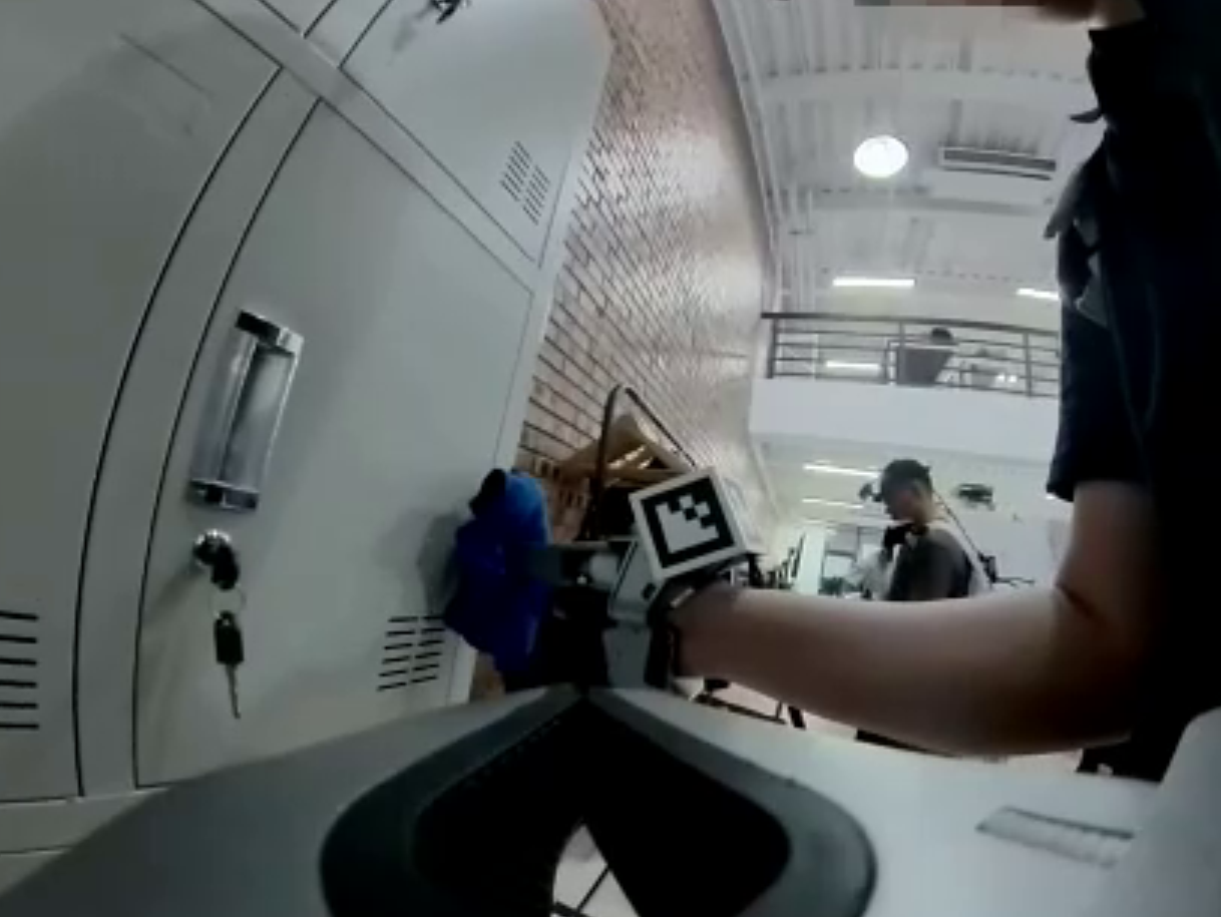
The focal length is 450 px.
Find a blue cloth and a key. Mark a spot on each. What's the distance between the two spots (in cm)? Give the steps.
Blue cloth: at (494, 608), depth ≈ 36.0 cm
Key: at (227, 635), depth ≈ 19.5 cm
Gap across the image ≈ 11.8 cm
Depth gap = 36.0 − 19.5 = 16.5 cm
Straight-line distance = √(gap across the image² + depth gap²) = √(11.8² + 16.5²) = 20.3 cm
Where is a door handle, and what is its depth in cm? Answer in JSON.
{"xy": [260, 359], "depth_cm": 22.0}
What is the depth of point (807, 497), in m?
4.99
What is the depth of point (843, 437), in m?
4.19
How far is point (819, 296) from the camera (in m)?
5.16
